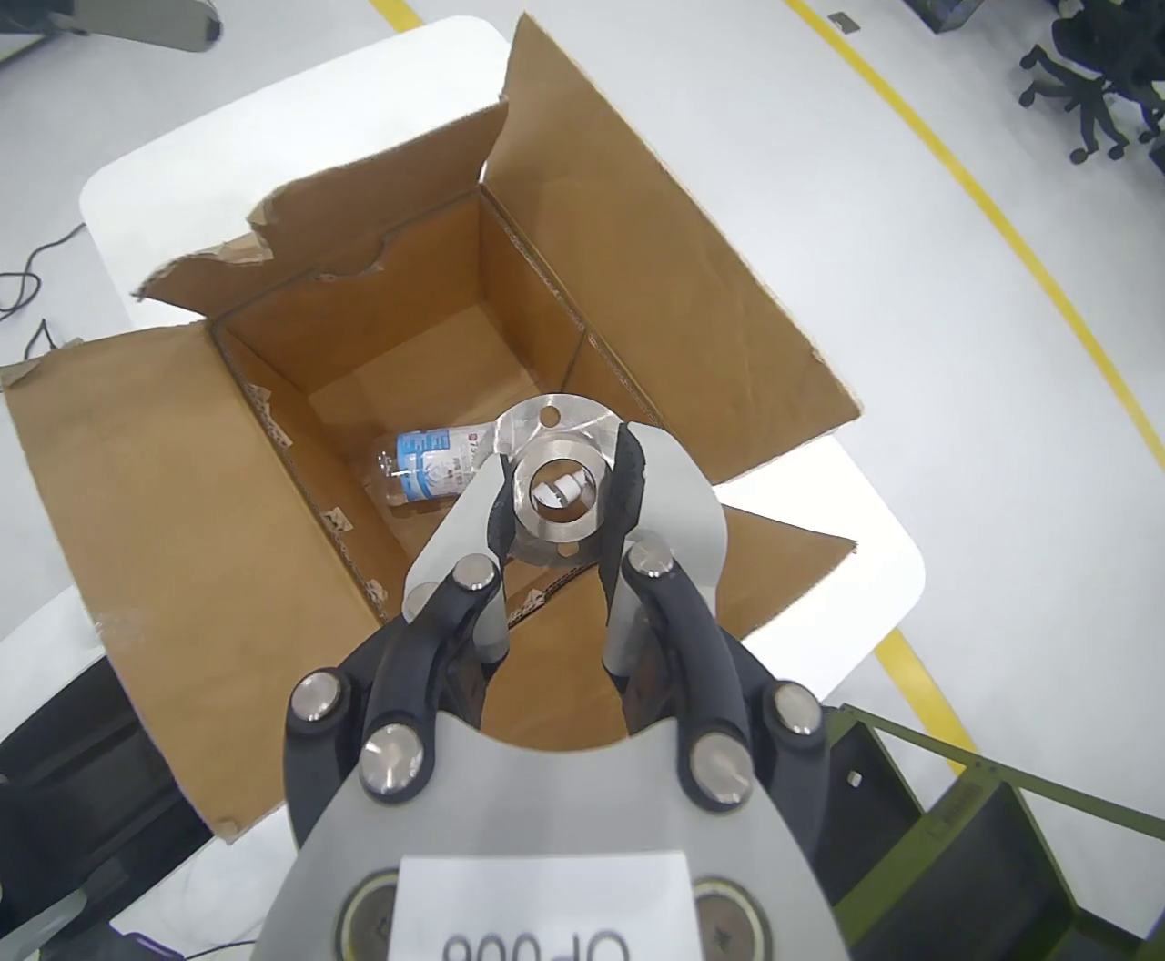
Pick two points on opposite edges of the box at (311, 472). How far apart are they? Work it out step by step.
Physical size ≈ 38.1 cm
Endpoints: (95, 619), (700, 210)
Apparent size = √((700 - 95)² + (619 - 210)²) = 730 px
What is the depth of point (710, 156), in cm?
134.0
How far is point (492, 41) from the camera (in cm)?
57.8
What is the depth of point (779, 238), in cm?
131.4
